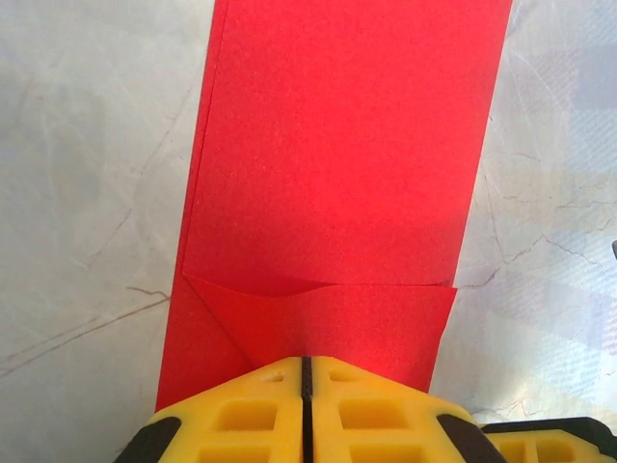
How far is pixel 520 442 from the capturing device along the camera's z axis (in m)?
0.12

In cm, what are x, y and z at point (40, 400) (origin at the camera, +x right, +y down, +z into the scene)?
(-4.3, 2.7, 6.1)

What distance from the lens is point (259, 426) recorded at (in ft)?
0.23

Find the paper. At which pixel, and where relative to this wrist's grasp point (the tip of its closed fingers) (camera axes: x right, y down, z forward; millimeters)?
[337, 174], offset (7, -49, -3)

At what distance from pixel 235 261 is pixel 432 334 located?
81 mm

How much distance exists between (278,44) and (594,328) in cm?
28.6

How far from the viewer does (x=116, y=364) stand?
0.07 m

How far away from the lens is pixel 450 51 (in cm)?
10.8

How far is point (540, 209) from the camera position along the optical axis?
0.17 meters

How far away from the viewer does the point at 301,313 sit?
0.298ft

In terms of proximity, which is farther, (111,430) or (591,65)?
(591,65)

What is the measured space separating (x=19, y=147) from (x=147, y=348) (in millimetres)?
39

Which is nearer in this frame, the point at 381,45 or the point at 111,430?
the point at 111,430

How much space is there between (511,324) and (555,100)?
0.10m

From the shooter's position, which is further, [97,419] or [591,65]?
[591,65]

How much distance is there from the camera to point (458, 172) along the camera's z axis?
0.12 m

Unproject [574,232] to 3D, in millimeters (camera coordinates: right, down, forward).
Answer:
(142, 0, 196)

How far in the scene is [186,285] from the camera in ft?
0.24
